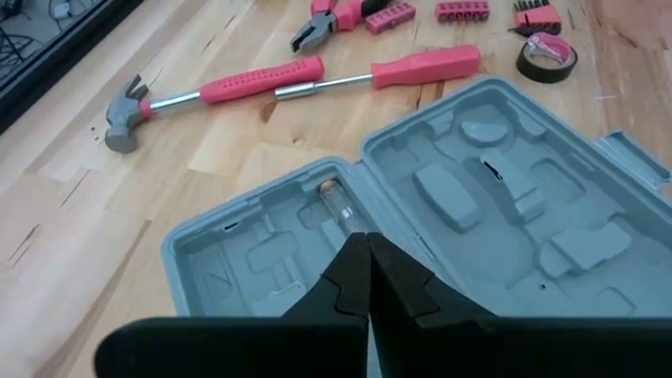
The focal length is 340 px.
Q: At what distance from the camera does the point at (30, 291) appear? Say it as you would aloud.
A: eight inches
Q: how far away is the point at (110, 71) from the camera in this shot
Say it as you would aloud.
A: thirteen inches
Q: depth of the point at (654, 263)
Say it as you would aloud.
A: seven inches
